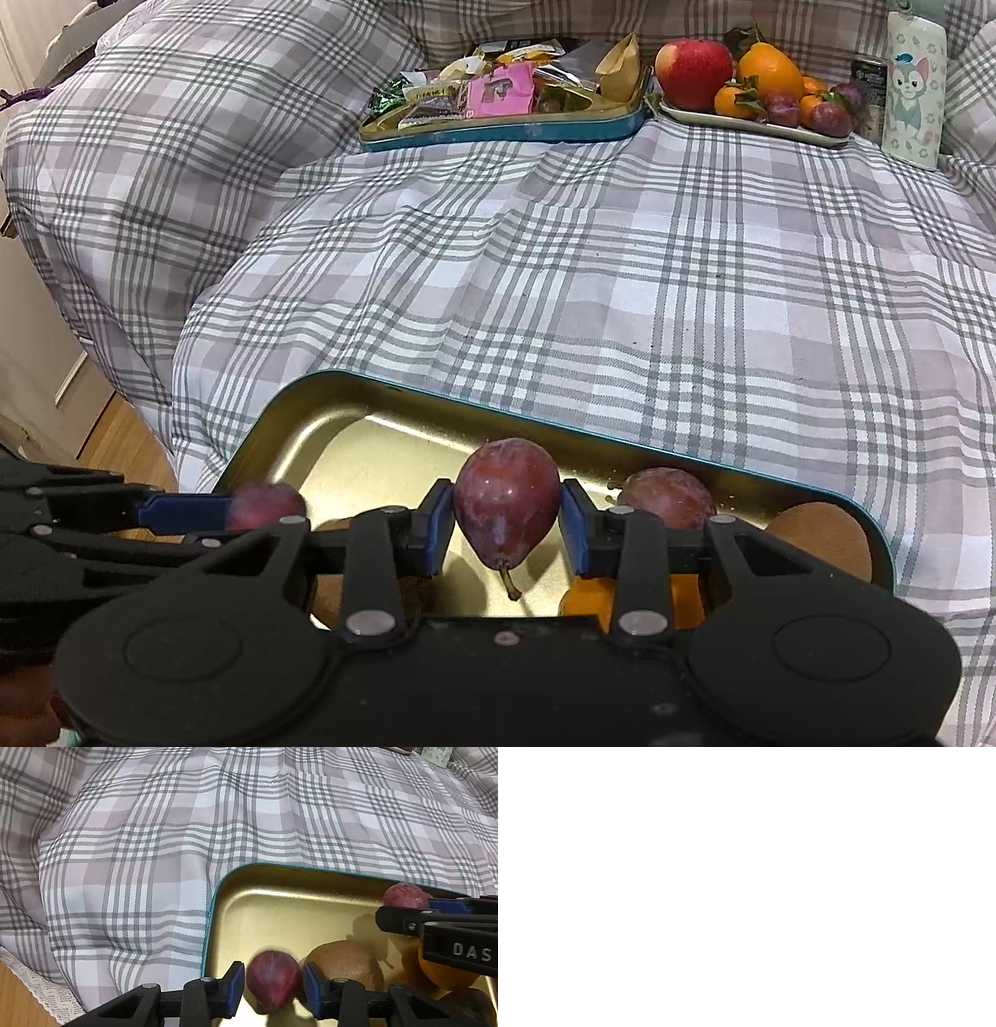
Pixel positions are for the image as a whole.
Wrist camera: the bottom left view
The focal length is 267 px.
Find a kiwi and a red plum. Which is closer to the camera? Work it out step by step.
Kiwi: at (345, 964), depth ≈ 16.4 cm
Red plum: at (272, 980), depth ≈ 13.8 cm
Depths: 13.8 < 16.4
Closer: red plum
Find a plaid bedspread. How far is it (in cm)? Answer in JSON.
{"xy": [238, 798], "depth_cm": 26.4}
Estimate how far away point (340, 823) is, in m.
0.280
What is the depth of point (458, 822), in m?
0.330
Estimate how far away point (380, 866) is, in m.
0.255
